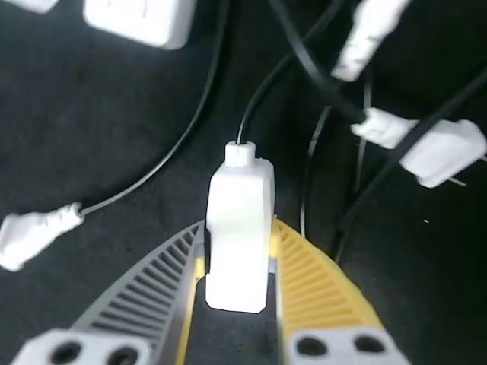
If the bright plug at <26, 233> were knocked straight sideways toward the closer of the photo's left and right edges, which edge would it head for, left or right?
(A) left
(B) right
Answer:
(A) left
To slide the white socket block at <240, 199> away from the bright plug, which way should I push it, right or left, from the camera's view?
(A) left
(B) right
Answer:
(B) right
